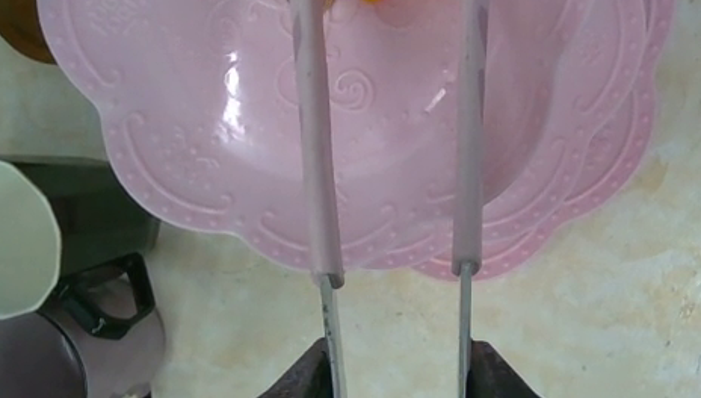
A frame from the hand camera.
Question: Is it the spot at <508, 350> or the spot at <505, 26> that's closer to the camera?
Answer: the spot at <505, 26>

Question: Depth to the spot at <234, 344>, please.
Answer: approximately 44.5 cm

Question: Which one is deeper in the image, the spot at <355, 44> or the spot at <605, 164>?
Answer: the spot at <605, 164>

Question: Along the viewing direction, how far away is the spot at <670, 50>?
Answer: approximately 34.7 cm

Question: Distance, the spot at <605, 164> to the spot at <234, 344>?
Answer: approximately 26.5 cm

Question: Report the depth value at the spot at <150, 24>.
Answer: approximately 20.7 cm

